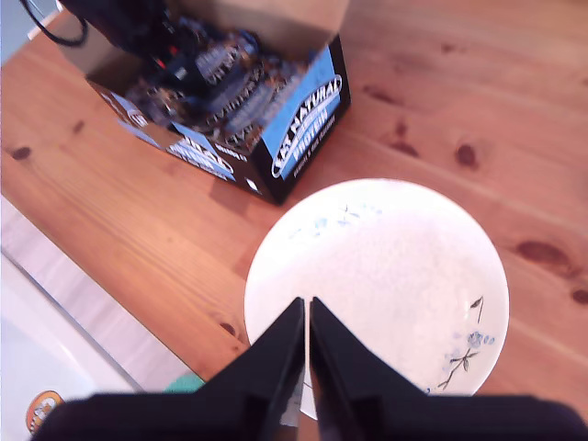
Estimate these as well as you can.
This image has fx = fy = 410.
farther from camera: the point at column 490, row 39 or the point at column 277, row 293? Reply in plain English.
=> It would be the point at column 490, row 39.
How far is the point at column 490, row 39 located from the point at column 7, row 67? Reply in plain English.
=> approx 70.8cm
what depth is the point at column 195, row 203 at
Reply in plain English.
=> It's about 44.2cm away.
What depth would a depth sensor at the camera report for the plate at column 386, row 276? Reply in plain English.
=> 34.5cm, roughly.
Less than 14cm from the camera: is that where the point at column 435, row 385 is? Write 1 for yes and 0 for no.
=> 0
Compute the norm of the vector from the plate at column 386, row 276 to the point at column 435, row 385. Reply in plain English.
=> Best guess: 9.0cm.
